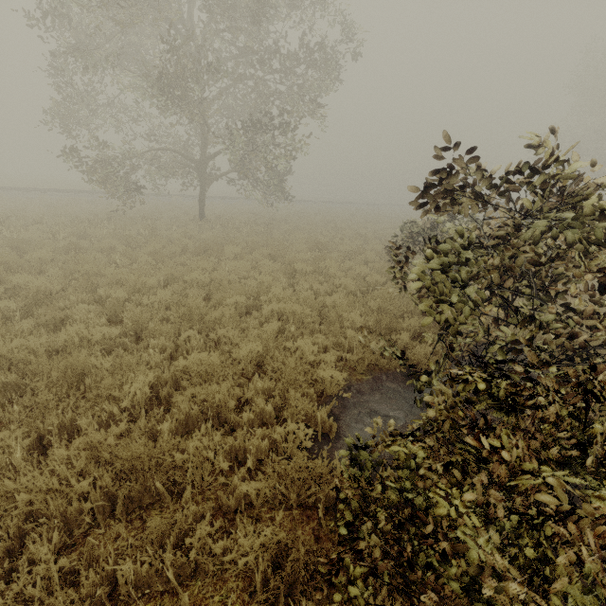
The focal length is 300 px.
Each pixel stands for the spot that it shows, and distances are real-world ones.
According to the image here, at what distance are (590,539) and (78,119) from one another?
21940 mm

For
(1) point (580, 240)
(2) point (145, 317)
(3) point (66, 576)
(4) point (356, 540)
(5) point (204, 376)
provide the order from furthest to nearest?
(2) point (145, 317), (5) point (204, 376), (1) point (580, 240), (3) point (66, 576), (4) point (356, 540)

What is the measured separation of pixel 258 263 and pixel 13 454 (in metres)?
8.11

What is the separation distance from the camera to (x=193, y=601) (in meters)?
2.37

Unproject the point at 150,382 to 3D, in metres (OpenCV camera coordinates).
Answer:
(-2.19, 1.13, 4.33)

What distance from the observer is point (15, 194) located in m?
22.8

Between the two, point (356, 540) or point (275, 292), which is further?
point (275, 292)

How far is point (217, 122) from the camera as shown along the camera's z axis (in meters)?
19.4

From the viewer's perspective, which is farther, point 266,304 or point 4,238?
point 4,238

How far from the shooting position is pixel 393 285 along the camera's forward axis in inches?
209

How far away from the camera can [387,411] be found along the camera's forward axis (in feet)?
15.3

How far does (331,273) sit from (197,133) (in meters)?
17.1

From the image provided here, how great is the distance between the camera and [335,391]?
4816 mm

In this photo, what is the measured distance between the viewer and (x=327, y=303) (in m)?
7.29

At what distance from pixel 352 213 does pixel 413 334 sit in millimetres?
27892

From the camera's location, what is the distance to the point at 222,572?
8.38ft

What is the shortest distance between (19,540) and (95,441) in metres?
0.83

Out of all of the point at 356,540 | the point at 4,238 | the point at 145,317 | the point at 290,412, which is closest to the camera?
the point at 356,540

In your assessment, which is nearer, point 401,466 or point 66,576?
point 401,466

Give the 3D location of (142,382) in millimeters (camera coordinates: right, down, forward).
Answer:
(-2071, 1020, 3910)

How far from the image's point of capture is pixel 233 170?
1872 cm
